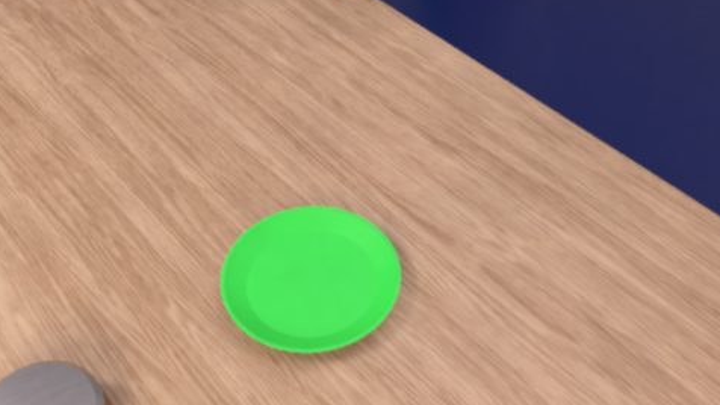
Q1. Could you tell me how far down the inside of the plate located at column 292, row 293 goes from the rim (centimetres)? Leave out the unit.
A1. 1.0

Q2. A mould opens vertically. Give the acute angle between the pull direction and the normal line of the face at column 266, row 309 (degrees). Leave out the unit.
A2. 0

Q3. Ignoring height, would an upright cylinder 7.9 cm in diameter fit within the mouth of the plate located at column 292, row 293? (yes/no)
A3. yes

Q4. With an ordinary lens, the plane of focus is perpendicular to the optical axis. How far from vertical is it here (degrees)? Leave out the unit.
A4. 48

